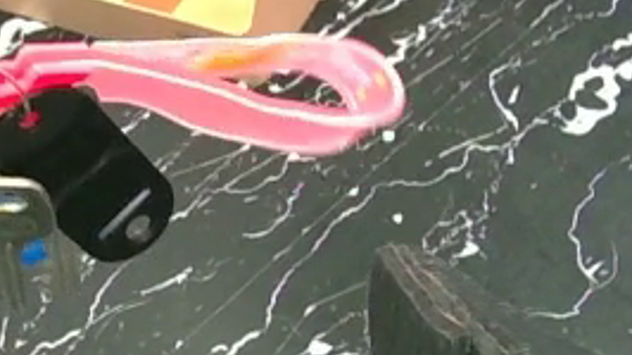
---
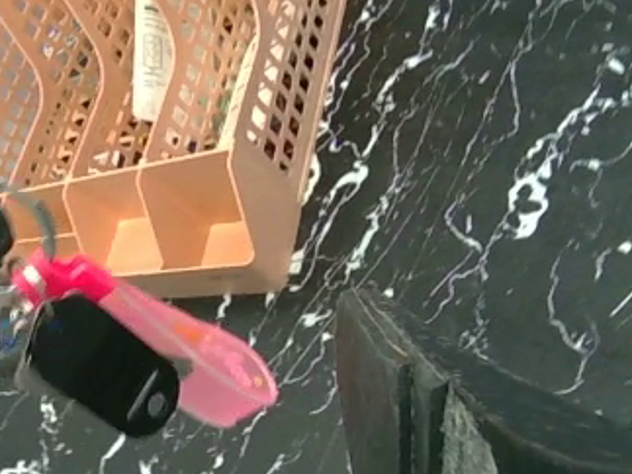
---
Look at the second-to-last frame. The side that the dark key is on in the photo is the left.
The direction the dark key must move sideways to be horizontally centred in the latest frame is right.
